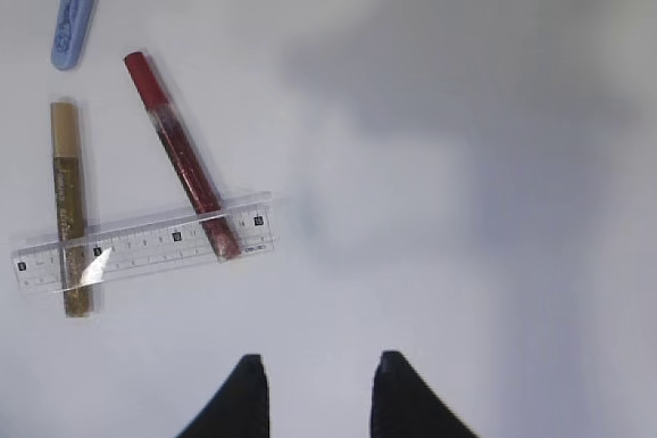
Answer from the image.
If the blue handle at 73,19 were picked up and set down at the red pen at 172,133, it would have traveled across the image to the right.
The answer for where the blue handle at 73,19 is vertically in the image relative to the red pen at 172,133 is up.
